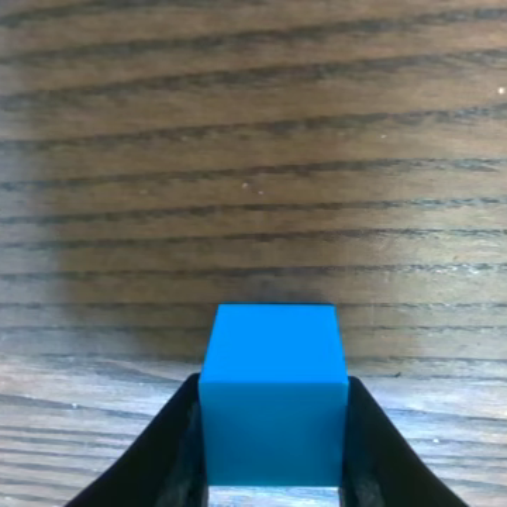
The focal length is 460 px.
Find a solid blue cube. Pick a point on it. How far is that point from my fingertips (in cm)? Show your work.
Where the fingertips would meet: at (274, 400), depth ≈ 9.9 cm
Solid blue cube: at (272, 378), depth ≈ 8.0 cm
Forward = object depth - fingertip depth = 8.0 - 9.9 = -1.9 cm
Right of the fingertips ≈ 0.0 cm
Down from the fingertips ≈ -1.0 cm
Total distance = sqrt(forward^2 + right^2 + down^2) = sqrt((-1.9)^2 + 0.0^2 + (-1.0)^2) = 2.1 cm
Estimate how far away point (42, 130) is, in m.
0.09
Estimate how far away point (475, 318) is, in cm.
10.3
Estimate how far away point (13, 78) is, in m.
0.09
